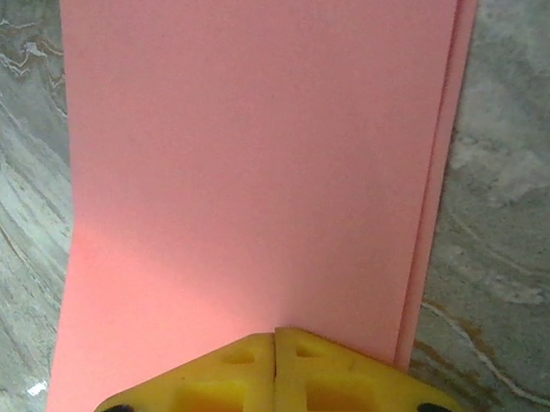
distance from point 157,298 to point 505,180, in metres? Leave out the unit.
0.089
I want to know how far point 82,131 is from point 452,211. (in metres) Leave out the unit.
0.099
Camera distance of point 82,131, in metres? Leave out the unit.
0.123
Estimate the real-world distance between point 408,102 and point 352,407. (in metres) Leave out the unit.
0.048
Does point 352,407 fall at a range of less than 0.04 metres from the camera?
no
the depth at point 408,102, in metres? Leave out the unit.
0.065
